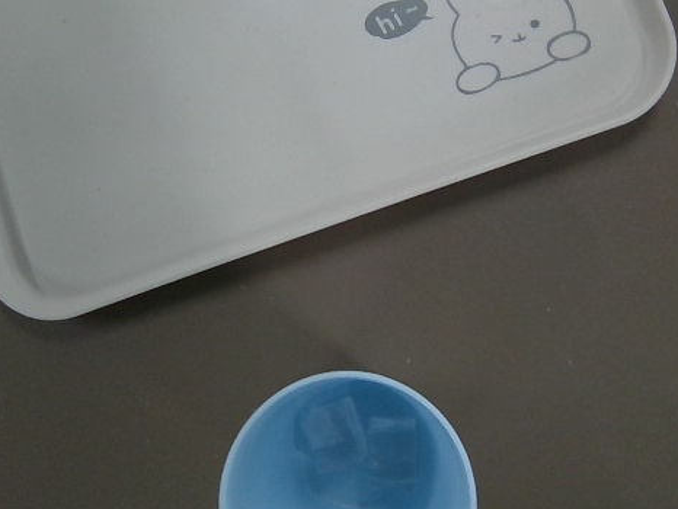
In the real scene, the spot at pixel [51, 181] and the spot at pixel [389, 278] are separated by 157 mm, point to point.
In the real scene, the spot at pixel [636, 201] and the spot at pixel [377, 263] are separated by 113 mm, point to point.
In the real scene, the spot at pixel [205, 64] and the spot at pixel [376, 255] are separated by 115 mm, point to point.
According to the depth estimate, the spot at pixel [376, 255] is 290 mm from the camera.
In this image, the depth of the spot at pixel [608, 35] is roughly 290 mm.
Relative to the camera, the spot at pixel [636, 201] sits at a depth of 284 mm.
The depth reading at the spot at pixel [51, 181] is 303 mm.
